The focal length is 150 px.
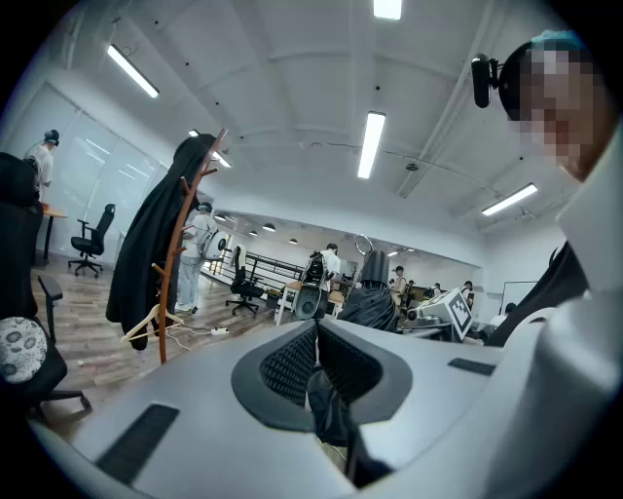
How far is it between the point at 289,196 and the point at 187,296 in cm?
316.5

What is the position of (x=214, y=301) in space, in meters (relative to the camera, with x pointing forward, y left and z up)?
(2.454, 1.924, -1.029)

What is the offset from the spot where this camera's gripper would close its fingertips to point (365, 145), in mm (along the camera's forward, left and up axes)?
(1554, -681, 1426)

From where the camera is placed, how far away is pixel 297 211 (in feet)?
12.12

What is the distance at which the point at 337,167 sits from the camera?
3.25m

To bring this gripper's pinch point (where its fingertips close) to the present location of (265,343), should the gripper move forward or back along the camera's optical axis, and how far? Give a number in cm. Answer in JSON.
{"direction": "back", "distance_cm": 4.2}

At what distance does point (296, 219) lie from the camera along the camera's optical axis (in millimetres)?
3689

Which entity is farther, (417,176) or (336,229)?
(336,229)

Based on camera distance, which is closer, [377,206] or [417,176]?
[417,176]

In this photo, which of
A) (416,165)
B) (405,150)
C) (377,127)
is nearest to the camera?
(377,127)

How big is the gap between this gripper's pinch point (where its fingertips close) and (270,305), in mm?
3481

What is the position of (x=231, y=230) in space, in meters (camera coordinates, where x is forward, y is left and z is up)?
(5.117, 3.120, 0.691)

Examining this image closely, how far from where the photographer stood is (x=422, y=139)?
5.941ft

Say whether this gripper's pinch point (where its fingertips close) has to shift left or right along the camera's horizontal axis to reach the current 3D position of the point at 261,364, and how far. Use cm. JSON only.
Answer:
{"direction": "left", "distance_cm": 3.1}

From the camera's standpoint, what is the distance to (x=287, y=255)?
484.0 cm

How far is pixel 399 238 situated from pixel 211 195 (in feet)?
18.40

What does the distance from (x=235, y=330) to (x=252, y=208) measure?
3.22 metres

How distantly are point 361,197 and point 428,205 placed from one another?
182.9 centimetres

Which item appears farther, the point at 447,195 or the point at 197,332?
the point at 447,195

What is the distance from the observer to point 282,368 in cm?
6.6

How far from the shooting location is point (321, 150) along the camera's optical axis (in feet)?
9.45

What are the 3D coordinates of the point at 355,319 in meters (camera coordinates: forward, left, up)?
(0.170, -0.053, -0.088)

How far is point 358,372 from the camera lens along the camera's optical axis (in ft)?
0.20

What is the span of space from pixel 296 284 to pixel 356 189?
2.69 m

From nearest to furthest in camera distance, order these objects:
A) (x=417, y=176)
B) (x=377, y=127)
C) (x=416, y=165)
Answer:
(x=377, y=127)
(x=416, y=165)
(x=417, y=176)

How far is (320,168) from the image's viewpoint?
3417 millimetres

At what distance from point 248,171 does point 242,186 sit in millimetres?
538
